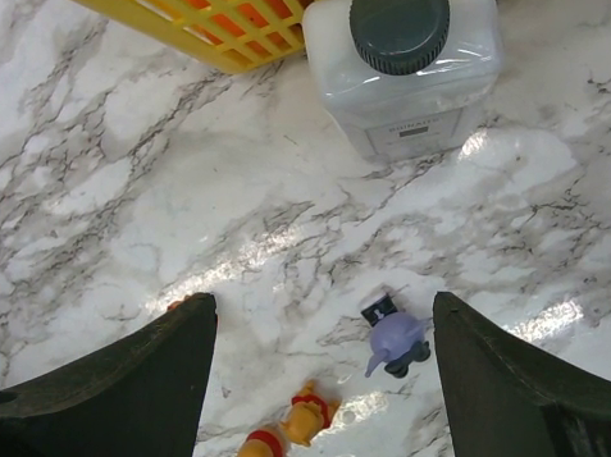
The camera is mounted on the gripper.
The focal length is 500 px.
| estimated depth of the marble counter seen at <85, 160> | 15.9 in |
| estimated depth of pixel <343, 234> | 14.1 in |
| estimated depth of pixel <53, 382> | 3.5 in |
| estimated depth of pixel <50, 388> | 3.3 in |
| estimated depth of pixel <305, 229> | 14.3 in |
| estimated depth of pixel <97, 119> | 15.8 in |
